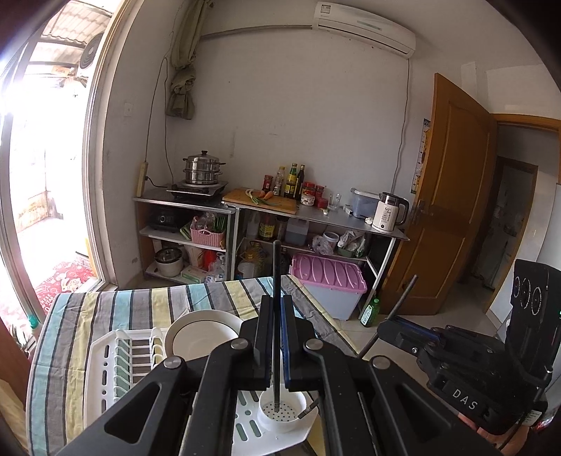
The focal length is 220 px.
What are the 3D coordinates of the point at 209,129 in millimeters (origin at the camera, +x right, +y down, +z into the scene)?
(-535, -908, 1447)

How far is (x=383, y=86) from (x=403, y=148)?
0.536 metres

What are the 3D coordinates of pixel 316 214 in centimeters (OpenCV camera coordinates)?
(24.1, -19.7, 132.4)

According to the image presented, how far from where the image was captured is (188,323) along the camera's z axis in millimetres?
341

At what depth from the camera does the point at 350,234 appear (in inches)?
60.43

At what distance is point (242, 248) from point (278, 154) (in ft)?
2.497

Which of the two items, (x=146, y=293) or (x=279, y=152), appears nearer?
(x=146, y=293)

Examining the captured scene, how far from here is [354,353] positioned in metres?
0.425

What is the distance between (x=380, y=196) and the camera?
1229 mm

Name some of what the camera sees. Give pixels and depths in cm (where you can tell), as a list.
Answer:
- white holder cup [284,410]: 24.3 cm
- drying rack [104,368]

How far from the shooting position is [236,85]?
4.254 feet

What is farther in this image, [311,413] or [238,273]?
[238,273]

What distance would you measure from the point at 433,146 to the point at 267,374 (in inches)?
61.81

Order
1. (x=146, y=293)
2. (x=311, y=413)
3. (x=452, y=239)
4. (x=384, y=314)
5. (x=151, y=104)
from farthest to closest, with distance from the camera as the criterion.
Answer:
1. (x=384, y=314)
2. (x=452, y=239)
3. (x=151, y=104)
4. (x=146, y=293)
5. (x=311, y=413)

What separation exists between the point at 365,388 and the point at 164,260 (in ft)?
5.486

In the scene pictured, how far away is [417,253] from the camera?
1.364m

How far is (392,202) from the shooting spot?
3.814 ft

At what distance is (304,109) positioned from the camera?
1358mm
